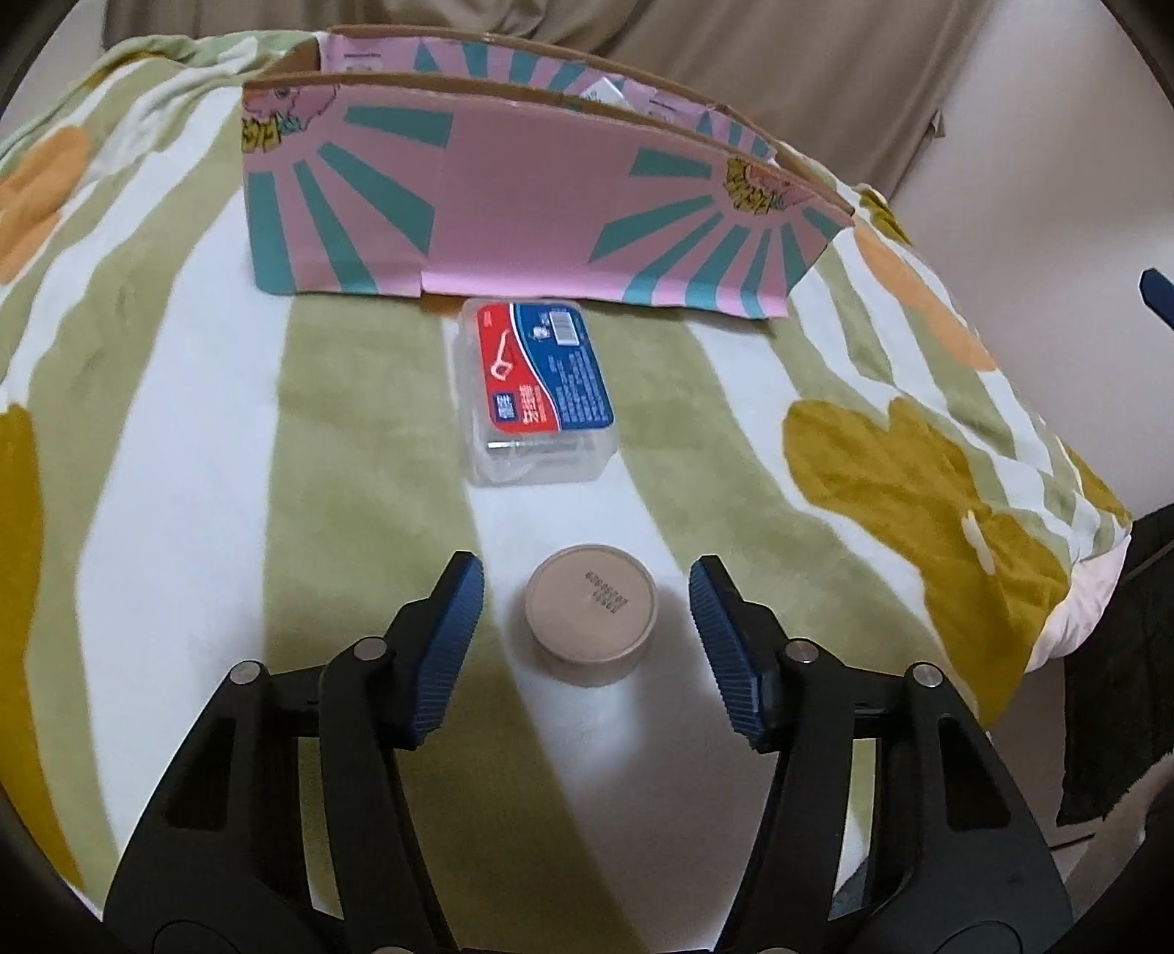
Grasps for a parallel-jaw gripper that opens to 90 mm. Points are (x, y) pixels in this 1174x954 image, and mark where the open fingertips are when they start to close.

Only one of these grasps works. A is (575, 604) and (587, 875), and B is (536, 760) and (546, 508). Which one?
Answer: B

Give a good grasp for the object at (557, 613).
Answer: [[481, 616], [668, 627]]

